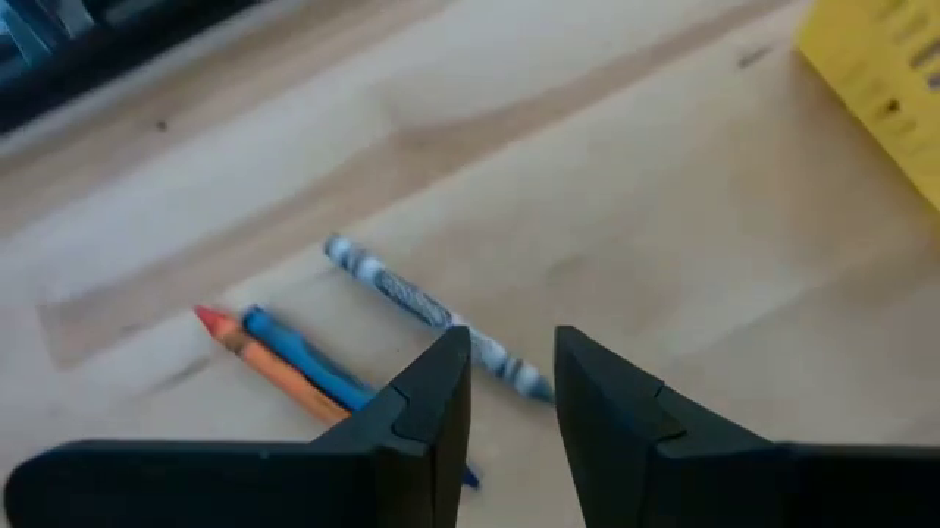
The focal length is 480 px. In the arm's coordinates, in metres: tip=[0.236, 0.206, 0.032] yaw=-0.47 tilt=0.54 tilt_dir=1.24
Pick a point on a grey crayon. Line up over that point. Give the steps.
Grey crayon: at (347, 254)
Spot straight below the gripper: (517, 353)
Error right in the picture ≈ -0.056 m
Error up in the picture ≈ 0.032 m
Picture right, in the arm's axes = (cos(yaw), sin(yaw)) = (cos(-0.47), sin(-0.47)) = (0.892, -0.453)
Picture up, in the arm's axes = (-sin(yaw), cos(yaw)) = (0.453, 0.892)
Move = error right × picture right + error up × picture up = -0.056 × (0.892, -0.453) + 0.032 × (0.453, 0.892) = (-0.035, 0.054) m
Goal = tip + move = (0.236, 0.206) + (-0.035, 0.054) = (0.201, 0.260) m
Length of the move = √((-0.035)² + 0.054²) = 0.064 m
Lined up before the move (within 0.02 m)? 0.064 ≥ 0.02, so no
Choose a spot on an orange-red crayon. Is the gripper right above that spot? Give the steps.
Orange-red crayon: at (223, 327)
Spot straight below the gripper: (517, 353)
Error right in the picture ≈ -0.095 m
Error up in the picture ≈ 0.009 m
Picture right, in the arm's axes = (cos(yaw), sin(yaw)) = (cos(-0.47), sin(-0.47)) = (0.892, -0.453)
Picture up, in the arm's axes = (-sin(yaw), cos(yaw)) = (0.453, 0.892)
Move = error right × picture right + error up × picture up = -0.095 × (0.892, -0.453) + 0.009 × (0.453, 0.892) = (-0.081, 0.051) m
Goal = tip + move = (0.236, 0.206) + (-0.081, 0.051) = (0.155, 0.257) m
Length of the move = √((-0.081)² + 0.051²) = 0.096 m
Lined up (within 0.02 m)? 0.096 ≥ 0.02, so no
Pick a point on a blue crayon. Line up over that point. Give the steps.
Blue crayon: at (350, 393)
Spot straight below the gripper: (517, 353)
Error right in the picture ≈ -0.052 m
Error up in the picture ≈ -0.012 m
Picture right, in the arm's axes = (cos(yaw), sin(yaw)) = (cos(-0.47), sin(-0.47)) = (0.892, -0.453)
Picture up, in the arm's axes = (-sin(yaw), cos(yaw)) = (0.453, 0.892)
Move = error right × picture right + error up × picture up = -0.052 × (0.892, -0.453) + (-0.012) × (0.453, 0.892) = (-0.052, 0.013) m
Goal = tip + move = (0.236, 0.206) + (-0.052, 0.013) = (0.184, 0.219) m
Length of the move = √((-0.052)² + 0.013²) = 0.054 m
Lined up before the move (within 0.02 m)? 0.054 ≥ 0.02, so no
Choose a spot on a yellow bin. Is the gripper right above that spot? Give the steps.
Yellow bin: at (870, 38)
Spot straight below the gripper: (517, 353)
Error right in the picture ≈ 0.099 m
Error up in the picture ≈ 0.084 m
Picture right, in the arm's axes = (cos(yaw), sin(yaw)) = (cos(-0.47), sin(-0.47)) = (0.892, -0.453)
Picture up, in the arm's axes = (-sin(yaw), cos(yaw)) = (0.453, 0.892)
Move = error right × picture right + error up × picture up = 0.099 × (0.892, -0.453) + 0.084 × (0.453, 0.892) = (0.126, 0.030) m
Goal = tip + move = (0.236, 0.206) + (0.126, 0.030) = (0.362, 0.236) m
Length of the move = √(0.126² + 0.030²) = 0.130 m
Lined up (within 0.02 m)? 0.130 ≥ 0.02, so no
